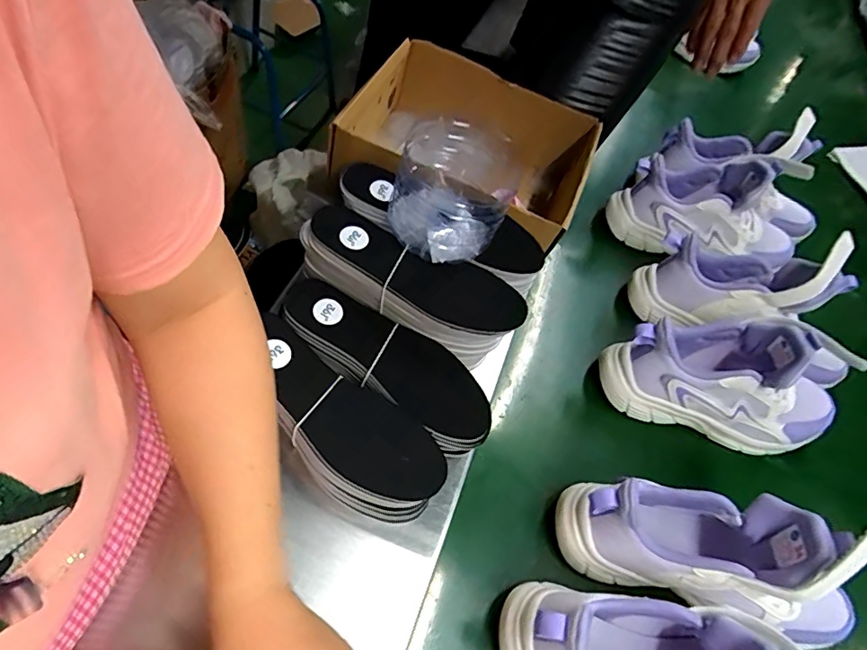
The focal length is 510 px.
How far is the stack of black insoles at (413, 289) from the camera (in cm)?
48.0
